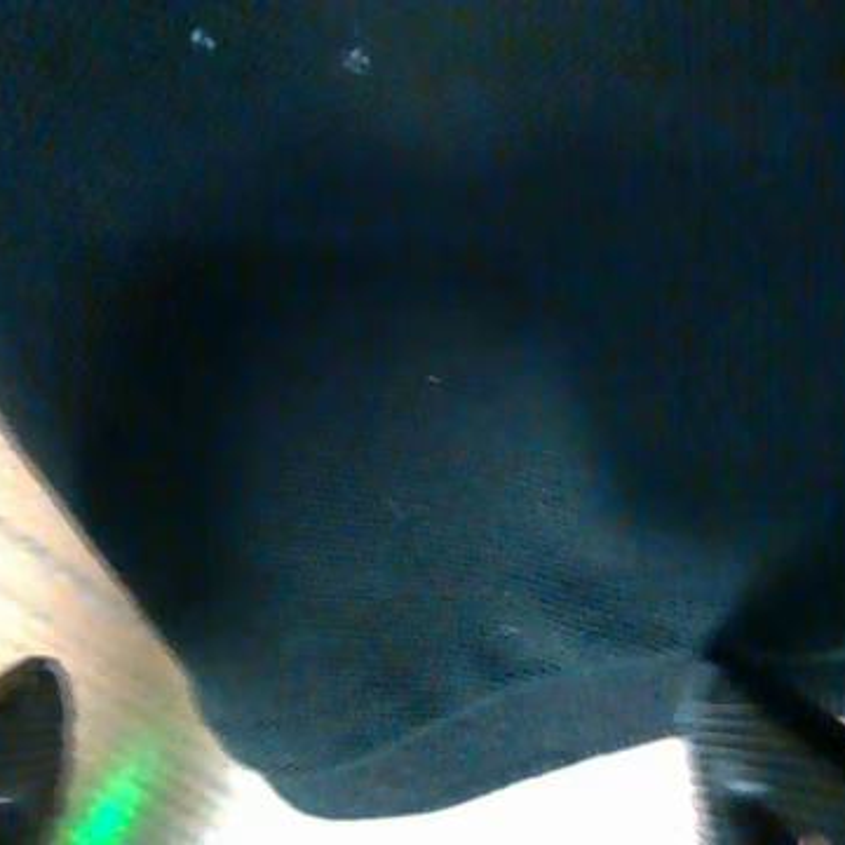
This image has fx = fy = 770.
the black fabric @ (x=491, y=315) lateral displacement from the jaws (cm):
right: 1.5
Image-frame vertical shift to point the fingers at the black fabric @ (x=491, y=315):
up
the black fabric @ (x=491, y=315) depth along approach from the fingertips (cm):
1.0
